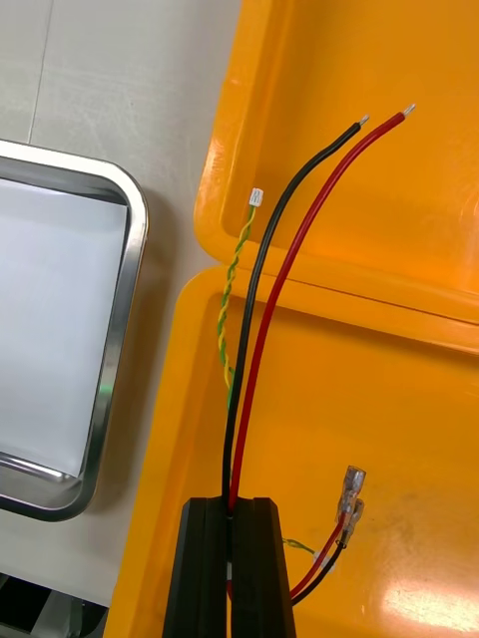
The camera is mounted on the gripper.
Q1. the depth at the spot at pixel (19, 497)?
A1. About 0.286 m.

Q2. Not the pixel distance, the real one: how far is the spot at pixel (138, 431) from the spot at pixel (64, 583)?
A2. About 0.152 m.

Q3. Is the spot at pixel (237, 183) in excess of 0.1 m from the lens? Return a boolean.
A3. True

Q4. So how far away from us is the spot at pixel (26, 190) in this picture?
A4. About 0.289 m.

Q5. What is the distance between the camera and the spot at pixel (64, 583)?
A5. About 0.325 m.

Q6. Is the spot at pixel (397, 500) out past 0.21 m from the camera? Return a boolean.
A6. True

Q7. Are the camera and the spot at pixel (138, 431) separated by more than 0.2 m? Return a boolean.
A7. True

